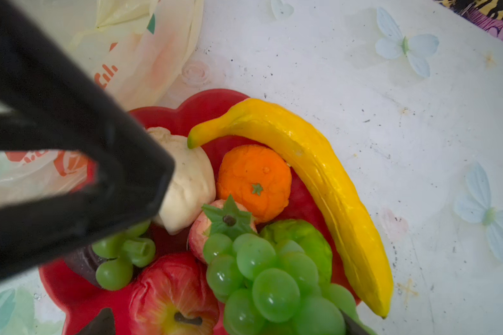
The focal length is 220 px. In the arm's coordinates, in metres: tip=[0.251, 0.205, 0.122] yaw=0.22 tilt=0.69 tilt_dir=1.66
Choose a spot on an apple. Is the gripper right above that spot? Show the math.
Apple: at (173, 312)
Where the gripper would land: (217, 321)
Offset right in the picture ≈ -0.023 m
Offset up in the picture ≈ -0.007 m (measured parallel to the ground, though from here the point appears above the landing spot)
Picture right, in the arm's axes = (cos(yaw), sin(yaw)) = (cos(0.22), sin(0.22)) = (0.976, 0.218)
Picture up, in the arm's axes = (-sin(yaw), cos(yaw)) = (-0.218, 0.976)
Move = offset right · picture right + offset up · picture up = -0.023 · (0.976, 0.218) + (-0.007) · (-0.218, 0.976) = (-0.021, -0.012) m
Goal = tip + move = (0.251, 0.205) + (-0.021, -0.012) = (0.230, 0.193) m
Length of the move = √((-0.021)² + (-0.012)²) = 0.024 m
Lined up (within 0.02 m)? 0.024 ≥ 0.02, so no
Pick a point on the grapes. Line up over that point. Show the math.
Grapes: at (272, 288)
Where the gripper would land: (217, 321)
Offset right in the picture ≈ 0.019 m
Offset up in the picture ≈ 0.015 m
Picture right, in the arm's axes = (cos(yaw), sin(yaw)) = (cos(0.22), sin(0.22)) = (0.976, 0.218)
Picture up, in the arm's axes = (-sin(yaw), cos(yaw)) = (-0.218, 0.976)
Move = offset right · picture right + offset up · picture up = 0.019 · (0.976, 0.218) + 0.015 · (-0.218, 0.976) = (0.015, 0.019) m
Goal = tip + move = (0.251, 0.205) + (0.015, 0.019) = (0.266, 0.224) m
Length of the move = √(0.015² + 0.019²) = 0.024 m
Already lined up (within 0.02 m)? 0.024 ≥ 0.02, so no
